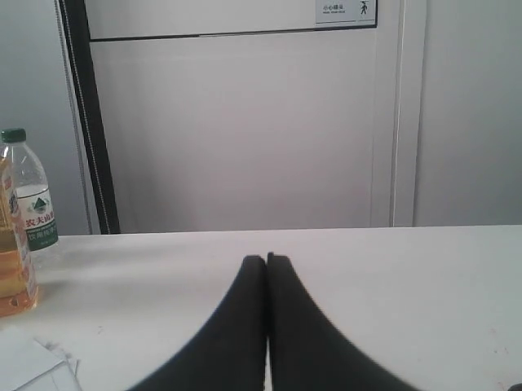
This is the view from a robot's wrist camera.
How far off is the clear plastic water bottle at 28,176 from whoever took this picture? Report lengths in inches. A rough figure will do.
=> 23 inches
